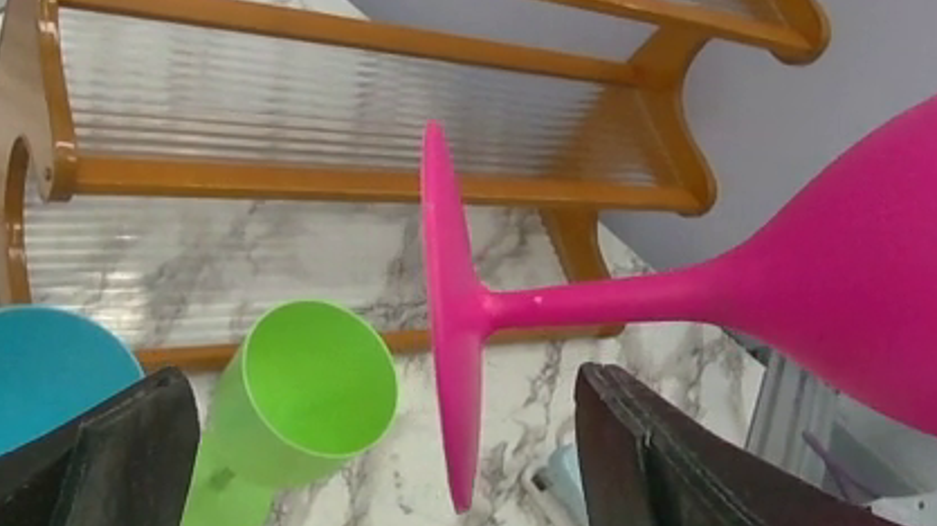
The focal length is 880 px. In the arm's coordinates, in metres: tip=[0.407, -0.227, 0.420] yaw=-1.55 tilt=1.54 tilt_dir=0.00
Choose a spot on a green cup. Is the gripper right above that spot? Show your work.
Green cup: at (306, 396)
Where the gripper would land: (383, 384)
Gap right in the image ~ 0.095 m, ignoring height (the point only appears left of the landing spot because of the viewpoint)
Gap up in the image ~ 0.173 m
Image right, in the arm's axes = (cos(yaw), sin(yaw)) = (cos(-1.55), sin(-1.55)) = (0.021, -1.000)
Image up, in the arm's axes = (-sin(yaw), cos(yaw)) = (1.000, 0.021)
Move = gap right * image right + gap up * image up = 0.095 * (0.021, -1.000) + 0.173 * (1.000, 0.021) = (0.175, -0.091) m
New position = tip + move = (0.407, -0.227) + (0.175, -0.091) = (0.582, -0.318) m
Distance to move = sqrt(0.175**2 + (-0.091)**2) = 0.197 m
Lined up (within 0.02 m)? 0.197 >= 0.02, so no
